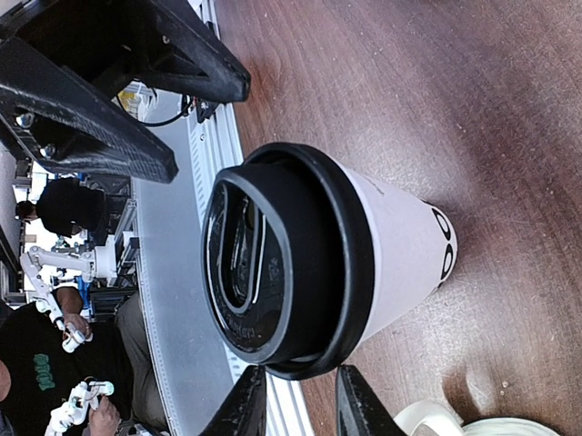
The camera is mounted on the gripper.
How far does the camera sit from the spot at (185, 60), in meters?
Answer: It's about 0.118 m away.
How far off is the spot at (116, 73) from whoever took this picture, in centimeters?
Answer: Around 12.0 cm.
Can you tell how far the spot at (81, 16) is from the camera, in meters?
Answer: I'd estimate 0.083 m.
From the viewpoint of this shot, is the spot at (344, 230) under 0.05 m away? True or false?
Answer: false
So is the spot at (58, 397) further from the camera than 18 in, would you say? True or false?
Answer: true
